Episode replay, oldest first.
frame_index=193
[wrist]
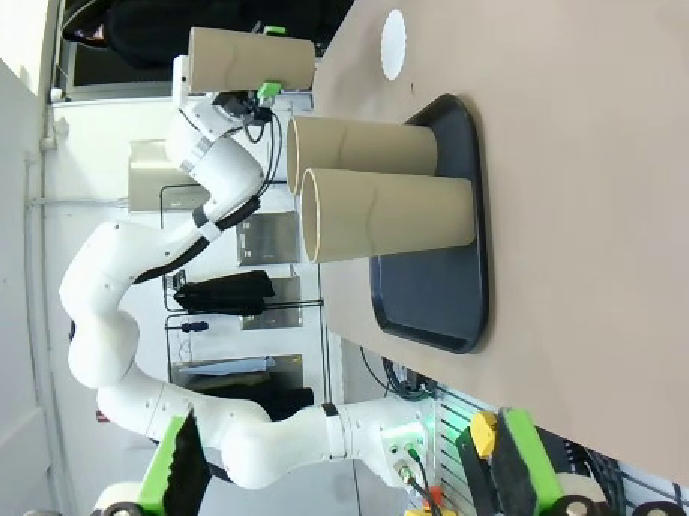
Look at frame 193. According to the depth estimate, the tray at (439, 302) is sixty centimetres from the camera.
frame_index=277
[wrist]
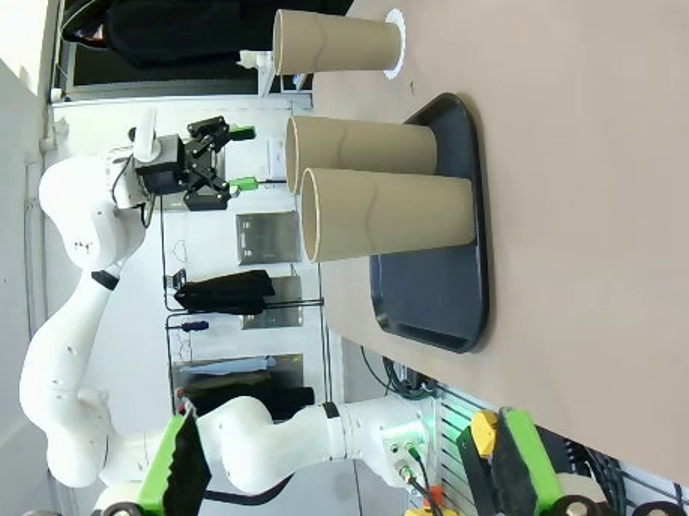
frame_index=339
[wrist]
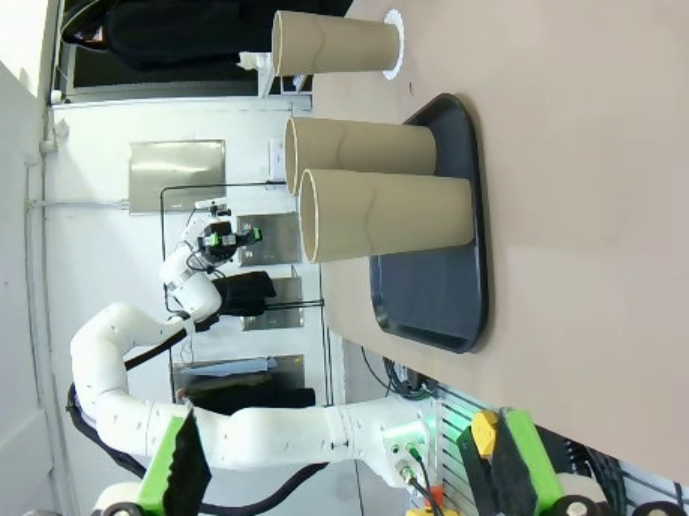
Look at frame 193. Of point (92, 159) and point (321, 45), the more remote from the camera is point (92, 159).
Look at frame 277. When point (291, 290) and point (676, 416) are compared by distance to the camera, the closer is point (676, 416).
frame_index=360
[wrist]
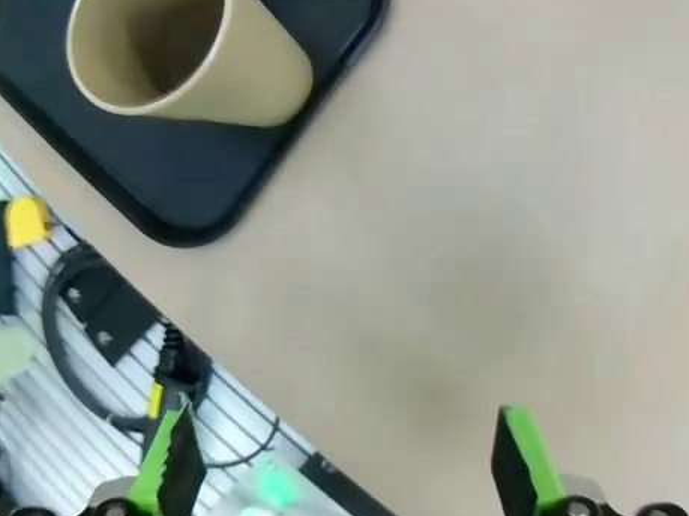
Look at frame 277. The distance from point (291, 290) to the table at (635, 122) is four hundred seven centimetres.
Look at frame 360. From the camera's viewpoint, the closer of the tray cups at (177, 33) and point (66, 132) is the tray cups at (177, 33).
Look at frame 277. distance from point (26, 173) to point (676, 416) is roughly four hundred twenty-eight centimetres
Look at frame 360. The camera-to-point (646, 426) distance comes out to thirty-three centimetres.
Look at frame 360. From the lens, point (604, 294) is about thirty-three centimetres away.
